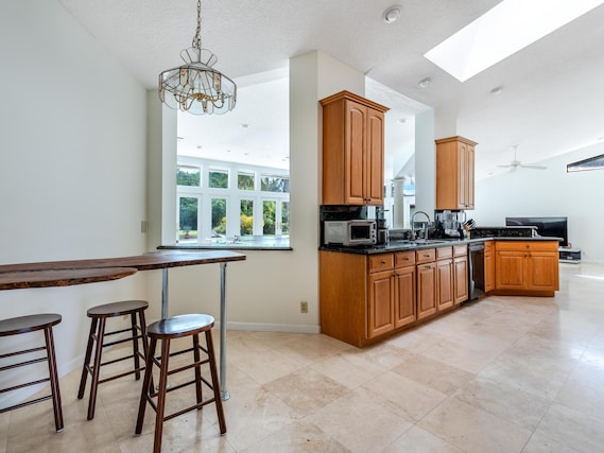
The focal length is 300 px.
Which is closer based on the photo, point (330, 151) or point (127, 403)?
point (127, 403)

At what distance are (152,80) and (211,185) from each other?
4849 millimetres

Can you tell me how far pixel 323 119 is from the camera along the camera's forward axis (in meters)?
3.06

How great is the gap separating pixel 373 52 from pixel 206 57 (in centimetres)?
168

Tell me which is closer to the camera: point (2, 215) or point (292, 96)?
point (2, 215)

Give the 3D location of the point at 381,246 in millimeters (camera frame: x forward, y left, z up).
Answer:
(2946, -794, -200)

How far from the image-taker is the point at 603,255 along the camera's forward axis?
753cm

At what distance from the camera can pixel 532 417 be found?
170 centimetres

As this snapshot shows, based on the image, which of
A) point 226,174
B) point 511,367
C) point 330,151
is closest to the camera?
point 511,367

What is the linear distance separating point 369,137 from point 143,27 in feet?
7.16

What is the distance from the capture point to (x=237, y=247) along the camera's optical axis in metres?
3.13

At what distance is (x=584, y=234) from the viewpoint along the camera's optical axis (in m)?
7.78

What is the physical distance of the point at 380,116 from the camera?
10.4 feet

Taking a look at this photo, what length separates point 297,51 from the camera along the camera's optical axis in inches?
117

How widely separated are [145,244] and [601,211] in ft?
33.9

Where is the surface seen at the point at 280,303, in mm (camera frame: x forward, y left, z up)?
(3074, 215, -798)

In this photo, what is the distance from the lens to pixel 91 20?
2.34 meters

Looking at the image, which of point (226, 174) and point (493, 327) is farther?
point (226, 174)

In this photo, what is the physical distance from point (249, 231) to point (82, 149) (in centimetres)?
644

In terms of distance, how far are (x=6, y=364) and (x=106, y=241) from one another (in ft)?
3.51

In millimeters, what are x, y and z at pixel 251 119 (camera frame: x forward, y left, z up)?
(4992, 844, 1790)

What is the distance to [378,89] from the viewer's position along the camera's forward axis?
13.3 ft

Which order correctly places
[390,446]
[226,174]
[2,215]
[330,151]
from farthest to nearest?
[226,174] > [330,151] > [2,215] > [390,446]
